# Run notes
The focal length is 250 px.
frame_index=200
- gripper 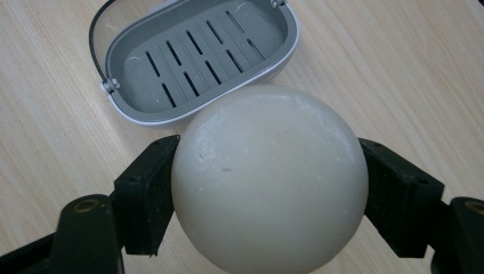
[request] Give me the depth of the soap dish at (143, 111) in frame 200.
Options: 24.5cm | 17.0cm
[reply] 17.0cm
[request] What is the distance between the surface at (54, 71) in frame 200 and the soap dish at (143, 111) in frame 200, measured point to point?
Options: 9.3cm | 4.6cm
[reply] 9.3cm
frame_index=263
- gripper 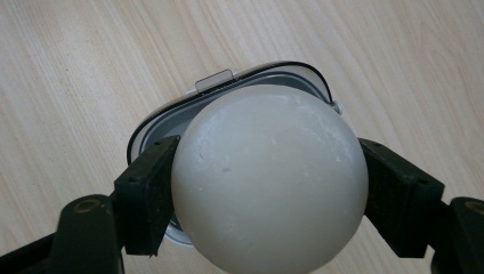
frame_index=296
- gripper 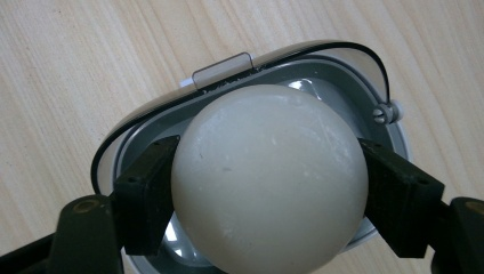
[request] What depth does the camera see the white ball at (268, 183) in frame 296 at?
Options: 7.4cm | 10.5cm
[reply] 7.4cm
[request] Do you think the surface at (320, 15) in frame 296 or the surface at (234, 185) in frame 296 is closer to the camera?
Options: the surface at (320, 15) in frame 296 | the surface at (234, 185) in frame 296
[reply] the surface at (234, 185) in frame 296
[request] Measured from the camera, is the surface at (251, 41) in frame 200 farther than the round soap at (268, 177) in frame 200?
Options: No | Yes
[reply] Yes
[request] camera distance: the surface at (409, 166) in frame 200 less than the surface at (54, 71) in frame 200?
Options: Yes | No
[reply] Yes
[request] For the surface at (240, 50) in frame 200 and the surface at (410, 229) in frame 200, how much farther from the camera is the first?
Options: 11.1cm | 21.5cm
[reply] 11.1cm
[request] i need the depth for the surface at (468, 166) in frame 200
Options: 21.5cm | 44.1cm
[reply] 21.5cm
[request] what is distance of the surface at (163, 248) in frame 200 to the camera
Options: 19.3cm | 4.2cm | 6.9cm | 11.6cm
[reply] 19.3cm
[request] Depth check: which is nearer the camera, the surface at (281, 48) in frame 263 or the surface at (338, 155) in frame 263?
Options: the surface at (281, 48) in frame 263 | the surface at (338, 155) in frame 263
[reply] the surface at (338, 155) in frame 263
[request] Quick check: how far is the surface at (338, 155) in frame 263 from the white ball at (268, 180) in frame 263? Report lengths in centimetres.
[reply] 2.3cm
